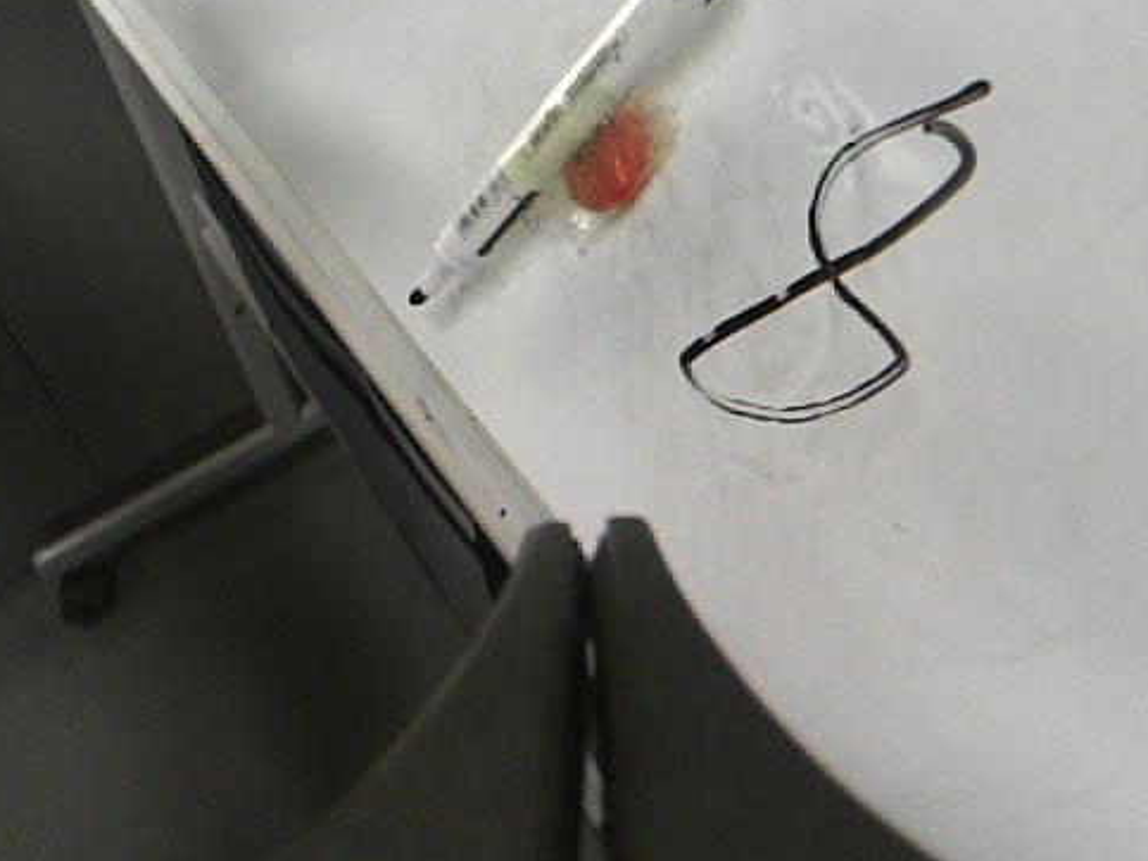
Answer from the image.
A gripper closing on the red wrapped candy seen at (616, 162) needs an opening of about 19 mm.
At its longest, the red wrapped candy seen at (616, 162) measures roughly 31 mm.
